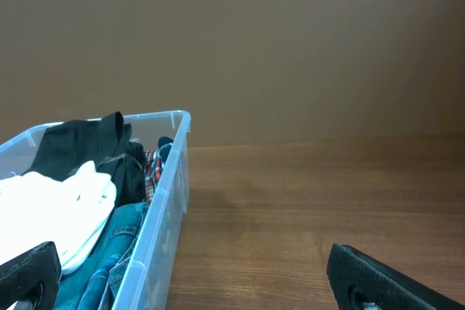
[request] Give me the fingertip distance to the blue denim located at <87, 293>.
[reply] about 5.8 in
[request] Give me the fingertip distance to the black garment located at <79, 141>.
[reply] about 14.7 in
